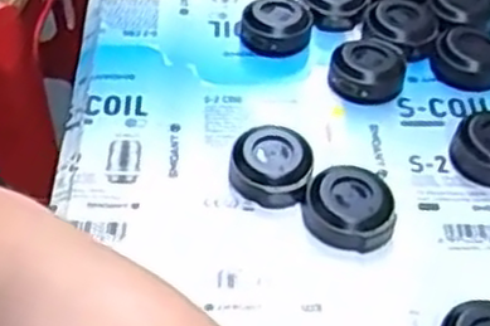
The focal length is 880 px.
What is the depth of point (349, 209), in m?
0.29
